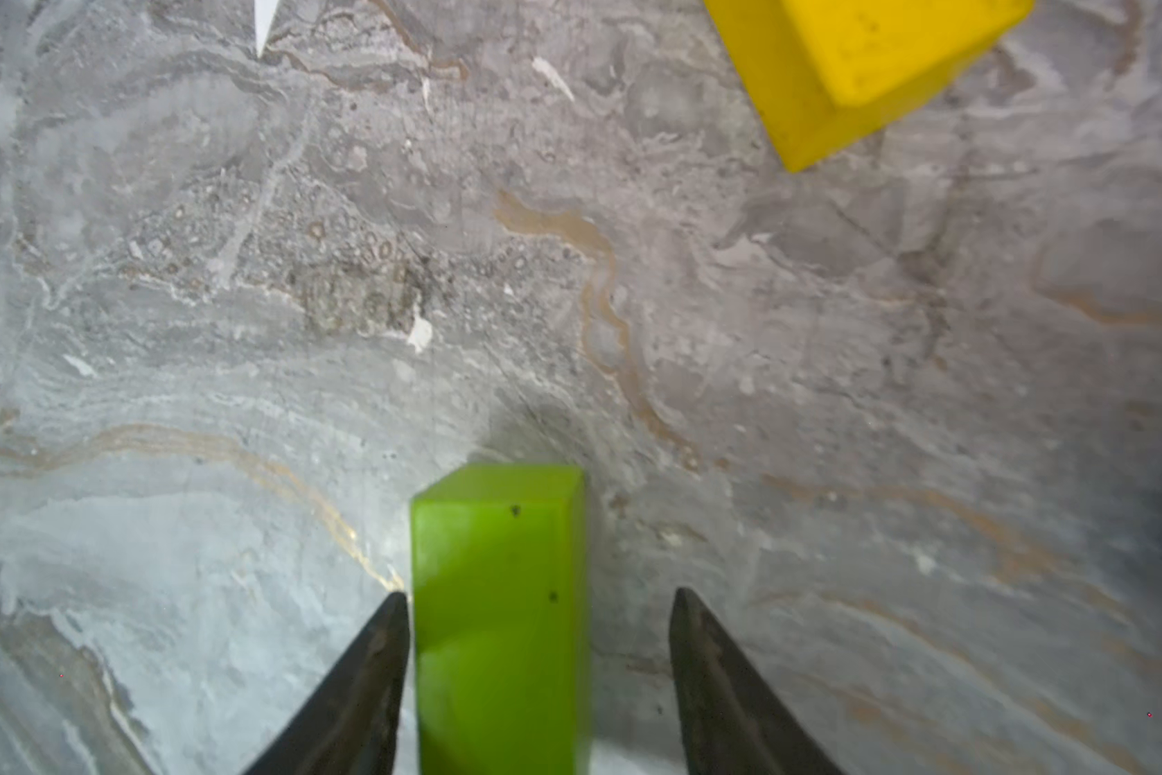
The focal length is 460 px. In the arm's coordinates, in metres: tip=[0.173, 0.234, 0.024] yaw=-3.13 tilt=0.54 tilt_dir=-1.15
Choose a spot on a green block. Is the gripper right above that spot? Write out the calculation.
Green block: at (497, 541)
Where the gripper would land: (546, 618)
Gap right in the image ≈ -0.006 m
Gap up in the image ≈ 0.019 m
Image right, in the arm's axes = (cos(yaw), sin(yaw)) = (cos(-3.13), sin(-3.13)) = (-1.000, -0.012)
Image up, in the arm's axes = (-sin(yaw), cos(yaw)) = (0.012, -1.000)
Move = gap right × image right + gap up × image up = -0.006 × (-1.000, -0.012) + 0.019 × (0.012, -1.000) = (0.006, -0.019) m
Target = tip + move = (0.173, 0.234) + (0.006, -0.019) = (0.179, 0.215) m
Length of the move = √(0.006² + (-0.019)²) = 0.01992 m
Lined up (within 0.02 m)? 0.01992 < 0.02, so yes
